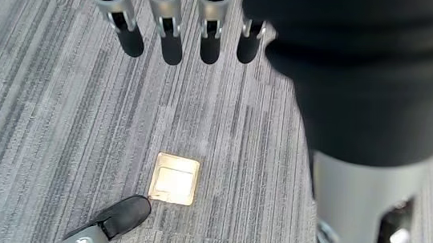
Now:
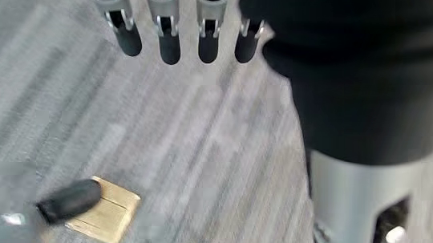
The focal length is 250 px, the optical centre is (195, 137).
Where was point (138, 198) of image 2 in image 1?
[198, 164]
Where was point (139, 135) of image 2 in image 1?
[187, 112]
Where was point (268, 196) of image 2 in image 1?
[299, 145]
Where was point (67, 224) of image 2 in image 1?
[149, 196]
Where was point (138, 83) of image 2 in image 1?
[175, 68]
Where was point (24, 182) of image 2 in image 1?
[105, 167]
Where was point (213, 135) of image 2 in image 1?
[245, 102]
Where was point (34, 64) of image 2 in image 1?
[87, 66]
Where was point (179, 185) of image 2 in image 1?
[228, 148]
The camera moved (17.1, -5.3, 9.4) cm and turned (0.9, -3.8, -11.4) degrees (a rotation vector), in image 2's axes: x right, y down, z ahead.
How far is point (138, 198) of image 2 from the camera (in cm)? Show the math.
Match in image 1: (198, 164)
Lens distortion: small
Corrected for the turn = (198, 164) rotated by (-0.9, 3.8, 11.4) degrees = (209, 170)
Parallax in x = 209 − 138 = 71 px
Pixels from centre = 209 − 195 = 14 px
Depth = (focal length × move right − pixels from centre × move ahead) ÷ parallax = (250 × 17.1 − 14 × 9.4) ÷ 71 = (4275 − 131.6) ÷ 71 = 4143.4 ÷ 71 = 58.4 cm
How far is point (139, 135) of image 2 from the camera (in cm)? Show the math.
Match in image 1: (187, 112)
Lens distortion: small
Corrected for the turn = (187, 112) rotated by (-0.9, 3.8, 11.4) degrees = (208, 116)
Parallax in x = 208 − 139 = 69 px
Pixels from centre = 208 − 195 = 13 px
Depth = (focal length × move right − pixels from centre × move ahead) ÷ parallax = (250 × 17.1 − 13 × 9.4) ÷ 69 = (4275 − 122.2) ÷ 69 = 4152.8 ÷ 69 = 60.2 cm
